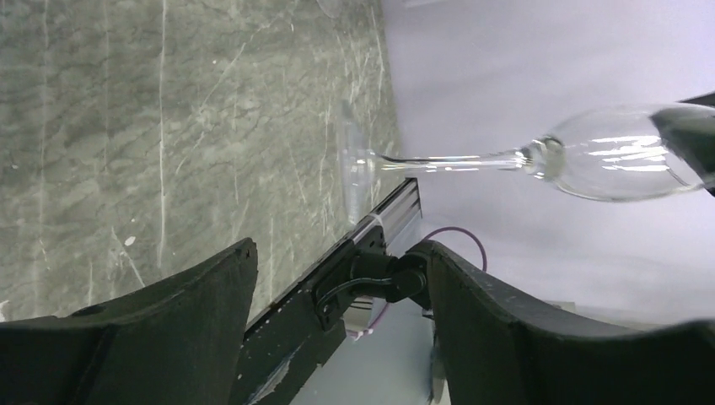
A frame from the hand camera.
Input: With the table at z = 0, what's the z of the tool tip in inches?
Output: Approximately 7.9 inches
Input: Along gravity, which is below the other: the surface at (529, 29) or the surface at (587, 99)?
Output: The surface at (529, 29)
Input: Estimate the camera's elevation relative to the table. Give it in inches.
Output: Approximately 11.0 inches
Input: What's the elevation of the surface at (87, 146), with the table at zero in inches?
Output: Approximately 0.0 inches
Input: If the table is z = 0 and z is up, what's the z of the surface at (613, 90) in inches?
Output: Approximately 13.3 inches
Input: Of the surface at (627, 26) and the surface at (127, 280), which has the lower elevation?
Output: The surface at (127, 280)
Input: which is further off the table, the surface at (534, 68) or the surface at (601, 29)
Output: The surface at (601, 29)
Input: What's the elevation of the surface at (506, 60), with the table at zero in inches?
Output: Approximately 7.4 inches
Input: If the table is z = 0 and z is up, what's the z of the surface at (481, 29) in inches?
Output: Approximately 5.9 inches
